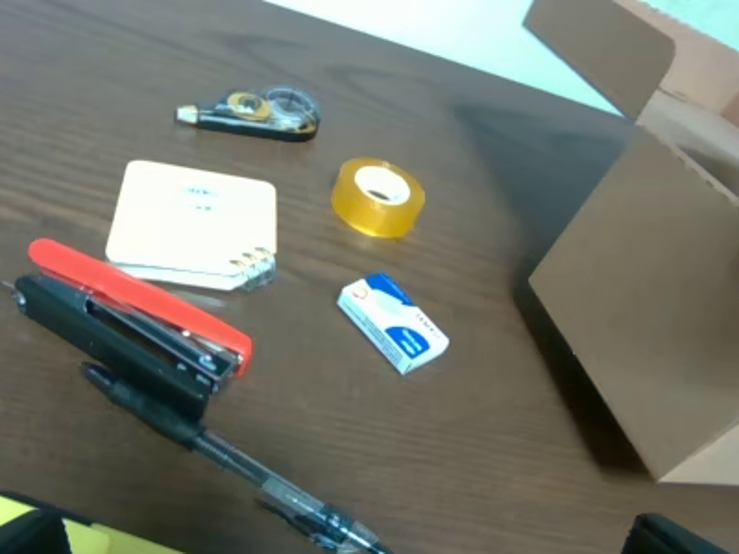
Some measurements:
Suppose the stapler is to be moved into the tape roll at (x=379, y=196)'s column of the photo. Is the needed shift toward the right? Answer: Yes
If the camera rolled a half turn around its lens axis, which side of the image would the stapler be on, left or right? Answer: Right
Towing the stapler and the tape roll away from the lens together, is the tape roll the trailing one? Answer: No
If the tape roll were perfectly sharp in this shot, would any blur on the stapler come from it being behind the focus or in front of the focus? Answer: In front of the focus
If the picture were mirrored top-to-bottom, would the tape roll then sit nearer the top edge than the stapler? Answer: No
